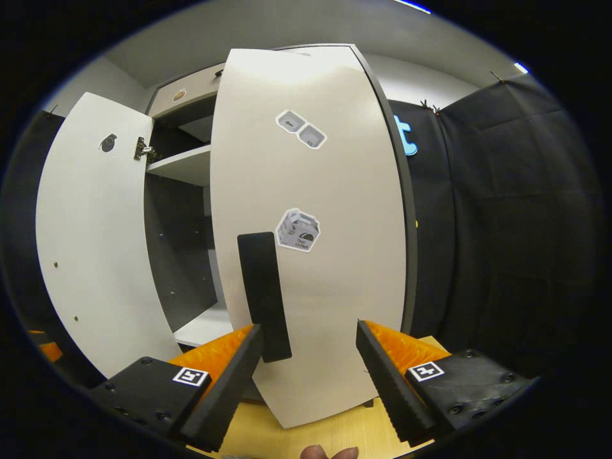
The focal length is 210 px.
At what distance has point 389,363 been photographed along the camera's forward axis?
0.250ft

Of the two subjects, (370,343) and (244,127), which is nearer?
(370,343)

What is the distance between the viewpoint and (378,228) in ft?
0.95

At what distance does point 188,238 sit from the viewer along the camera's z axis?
0.53m

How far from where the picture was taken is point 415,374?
2.19 inches

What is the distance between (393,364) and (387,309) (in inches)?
9.75

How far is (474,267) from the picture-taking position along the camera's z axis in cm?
78.7

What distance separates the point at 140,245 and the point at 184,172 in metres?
0.23

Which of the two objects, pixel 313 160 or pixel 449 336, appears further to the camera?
pixel 449 336

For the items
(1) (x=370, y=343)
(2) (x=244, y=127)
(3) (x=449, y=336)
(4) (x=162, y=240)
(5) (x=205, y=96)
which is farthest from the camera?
(3) (x=449, y=336)

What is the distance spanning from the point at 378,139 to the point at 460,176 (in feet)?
3.18

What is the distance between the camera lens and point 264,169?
0.27m

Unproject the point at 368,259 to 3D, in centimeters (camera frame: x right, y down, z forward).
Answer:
(9.4, 5.1, 29.0)

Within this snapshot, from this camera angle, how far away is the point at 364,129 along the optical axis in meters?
0.29

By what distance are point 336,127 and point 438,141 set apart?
1119 mm

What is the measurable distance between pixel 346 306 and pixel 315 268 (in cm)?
8.7

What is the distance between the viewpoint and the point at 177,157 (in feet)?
1.11

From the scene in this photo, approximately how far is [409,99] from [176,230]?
1.58m

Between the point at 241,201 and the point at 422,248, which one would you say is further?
the point at 422,248

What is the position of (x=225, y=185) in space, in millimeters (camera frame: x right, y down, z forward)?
(-113, -72, 267)

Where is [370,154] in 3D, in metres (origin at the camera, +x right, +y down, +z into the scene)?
(0.101, -0.133, 0.288)

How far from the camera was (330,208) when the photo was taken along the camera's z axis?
0.28 metres

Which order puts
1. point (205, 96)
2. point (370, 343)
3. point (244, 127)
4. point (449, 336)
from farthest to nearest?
point (449, 336)
point (205, 96)
point (244, 127)
point (370, 343)
